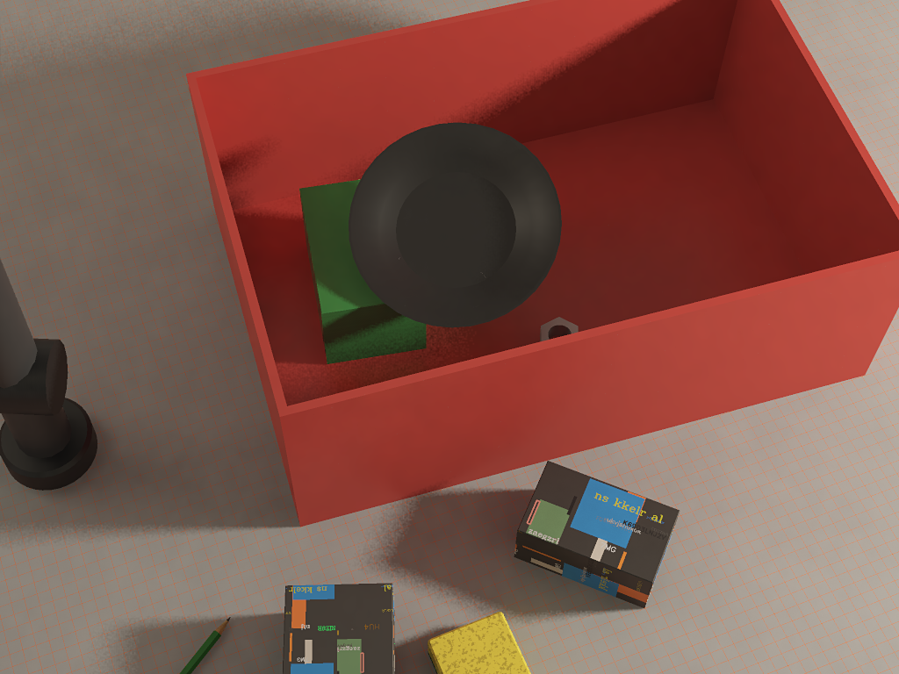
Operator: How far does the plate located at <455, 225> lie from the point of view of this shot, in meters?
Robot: 1.43 m
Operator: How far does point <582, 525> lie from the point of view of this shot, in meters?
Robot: 1.33 m
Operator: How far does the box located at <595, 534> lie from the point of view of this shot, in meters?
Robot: 1.32 m
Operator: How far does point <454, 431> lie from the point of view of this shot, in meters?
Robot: 1.32 m
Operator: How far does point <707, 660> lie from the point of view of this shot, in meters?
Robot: 1.33 m
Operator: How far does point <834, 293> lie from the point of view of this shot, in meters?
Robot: 1.32 m
